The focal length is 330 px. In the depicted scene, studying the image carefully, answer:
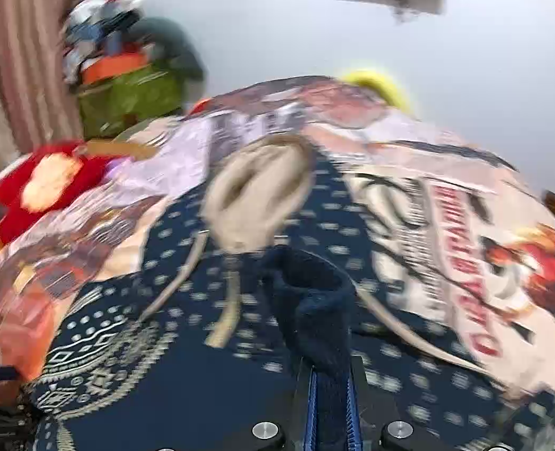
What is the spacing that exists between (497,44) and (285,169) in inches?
45.98

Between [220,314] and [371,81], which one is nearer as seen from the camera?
[220,314]

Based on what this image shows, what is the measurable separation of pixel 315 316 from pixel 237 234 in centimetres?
24.0

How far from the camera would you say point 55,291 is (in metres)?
0.353

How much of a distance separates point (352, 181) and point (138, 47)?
1478mm

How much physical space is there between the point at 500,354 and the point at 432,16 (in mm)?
1269

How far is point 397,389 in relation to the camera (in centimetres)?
20.2

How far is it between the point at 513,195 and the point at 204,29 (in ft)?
5.242

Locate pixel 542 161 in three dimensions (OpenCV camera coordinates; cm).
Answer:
(110.5, -33.7, 104.5)

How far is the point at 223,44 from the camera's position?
1453mm

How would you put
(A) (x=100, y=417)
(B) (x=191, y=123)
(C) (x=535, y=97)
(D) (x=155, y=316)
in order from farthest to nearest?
(C) (x=535, y=97) → (B) (x=191, y=123) → (D) (x=155, y=316) → (A) (x=100, y=417)

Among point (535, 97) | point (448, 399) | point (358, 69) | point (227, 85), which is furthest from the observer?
point (227, 85)

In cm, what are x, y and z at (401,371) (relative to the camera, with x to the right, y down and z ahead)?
(9.1, 10.8, 21.3)

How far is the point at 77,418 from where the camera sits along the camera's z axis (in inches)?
8.45

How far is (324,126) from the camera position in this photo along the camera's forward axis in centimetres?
58.0

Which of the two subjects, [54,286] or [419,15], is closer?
[54,286]

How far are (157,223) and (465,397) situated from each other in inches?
14.00

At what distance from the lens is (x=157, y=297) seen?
0.317 metres

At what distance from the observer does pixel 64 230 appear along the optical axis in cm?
42.9

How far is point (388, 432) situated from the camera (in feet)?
0.204

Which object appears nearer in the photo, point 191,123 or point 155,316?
point 155,316

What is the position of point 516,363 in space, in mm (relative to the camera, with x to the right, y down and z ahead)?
(215, 119, 217)

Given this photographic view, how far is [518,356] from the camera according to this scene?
224 millimetres
